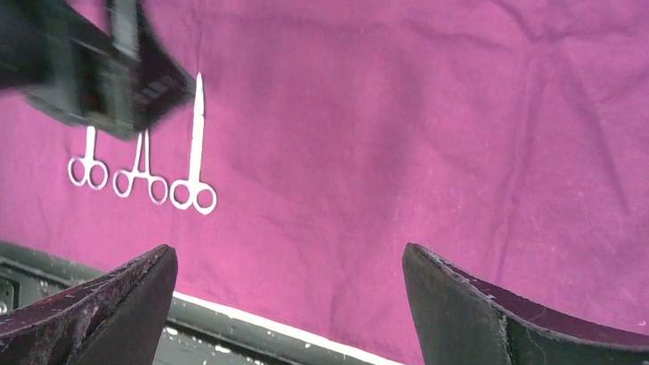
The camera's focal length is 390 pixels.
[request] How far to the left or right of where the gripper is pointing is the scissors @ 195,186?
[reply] left: 10.2cm
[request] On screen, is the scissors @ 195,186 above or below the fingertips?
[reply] above
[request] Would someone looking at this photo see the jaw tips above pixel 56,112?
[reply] no
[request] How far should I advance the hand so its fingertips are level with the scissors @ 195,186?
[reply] 18.3cm
